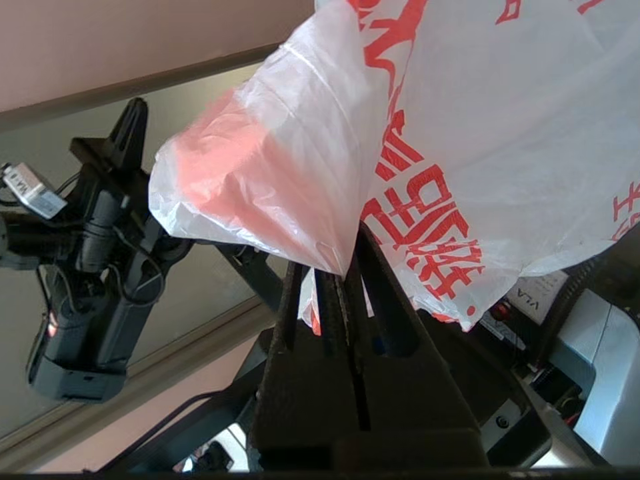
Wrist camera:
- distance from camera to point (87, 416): 852 mm
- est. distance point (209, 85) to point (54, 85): 245 mm
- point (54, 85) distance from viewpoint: 481 mm
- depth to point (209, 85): 676 mm
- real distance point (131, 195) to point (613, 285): 508 mm
